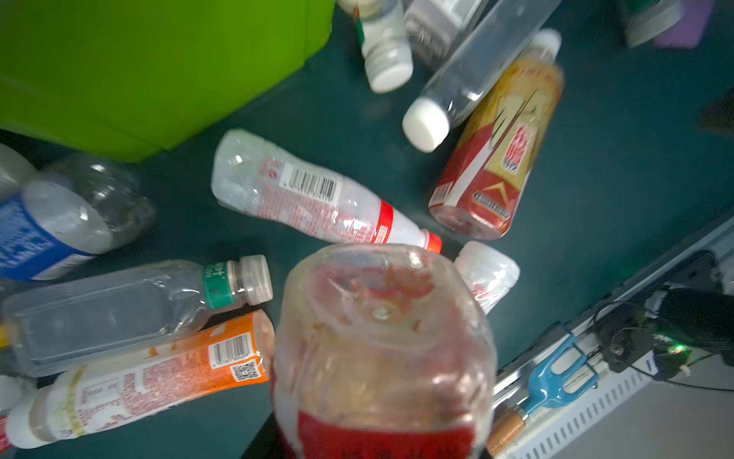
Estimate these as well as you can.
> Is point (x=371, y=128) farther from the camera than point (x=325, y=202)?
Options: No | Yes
Yes
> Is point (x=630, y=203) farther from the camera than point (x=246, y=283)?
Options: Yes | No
Yes
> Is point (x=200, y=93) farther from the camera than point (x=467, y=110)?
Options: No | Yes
No
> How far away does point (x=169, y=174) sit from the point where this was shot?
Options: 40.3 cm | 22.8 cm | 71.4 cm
22.8 cm
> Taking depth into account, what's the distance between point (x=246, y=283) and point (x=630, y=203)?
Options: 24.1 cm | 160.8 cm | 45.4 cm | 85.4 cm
45.4 cm
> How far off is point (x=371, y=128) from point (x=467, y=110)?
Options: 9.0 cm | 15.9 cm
9.0 cm
